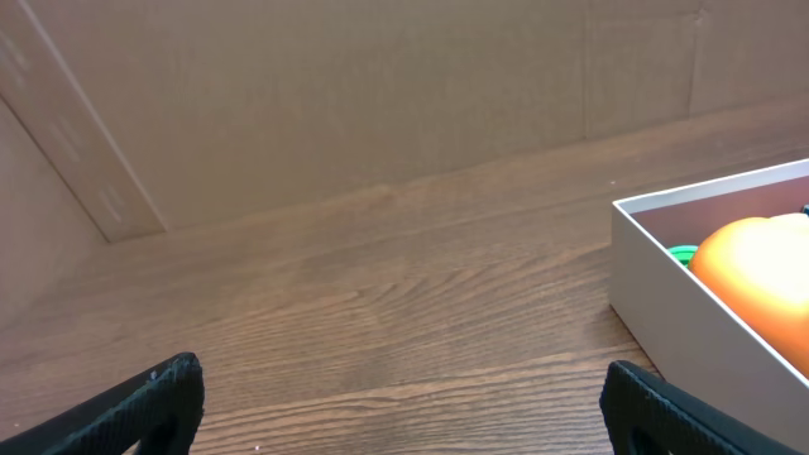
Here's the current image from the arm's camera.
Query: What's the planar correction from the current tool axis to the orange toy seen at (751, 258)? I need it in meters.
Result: It's 0.181 meters right and 0.035 meters down.
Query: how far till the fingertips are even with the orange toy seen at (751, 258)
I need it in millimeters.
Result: Something like 113 millimeters.
